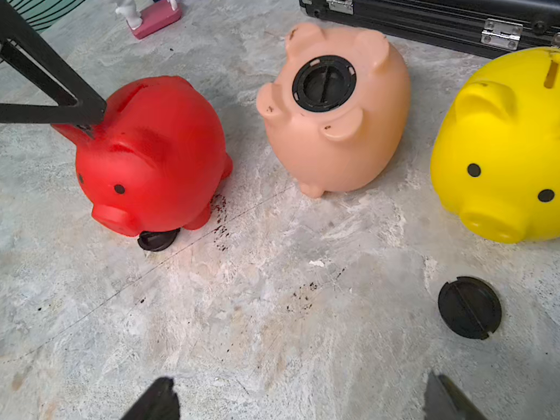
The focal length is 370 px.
If the robot picked up the loose plug seen at (468, 306) and carried it over to the yellow pig seen at (528, 148), would it move up or down in the image?
Up.

Does the loose plug seen at (468, 306) have to shift right or left so it's in the horizontal middle of the photo?
Left.

Looking across the image horizontally, which side of the yellow pig seen at (528, 148) are the gripper fingers on?
Left.

